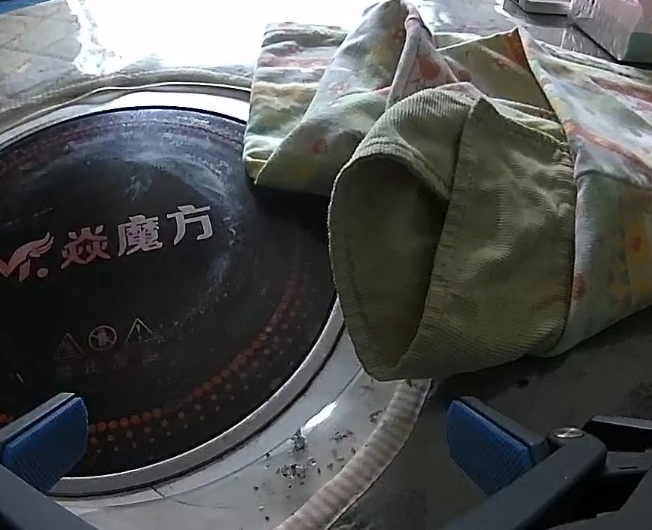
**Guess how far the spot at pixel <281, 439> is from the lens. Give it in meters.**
It's 0.191 m away.

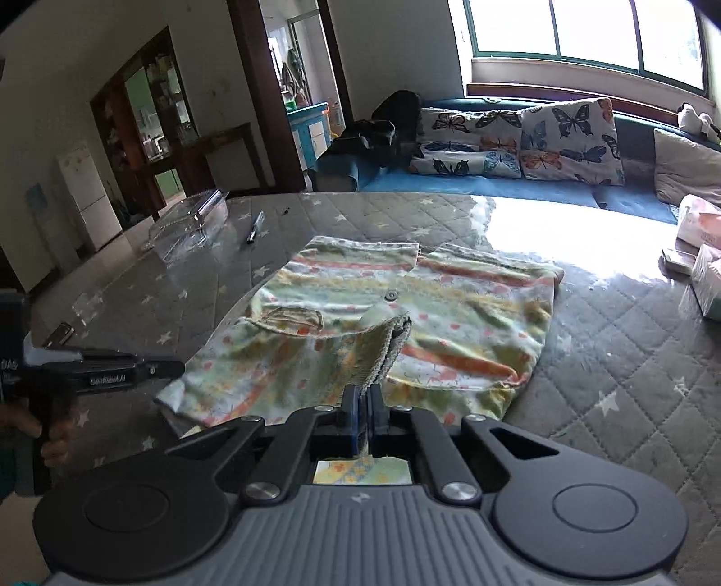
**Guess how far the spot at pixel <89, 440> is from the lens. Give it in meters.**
It's 0.267 m away.

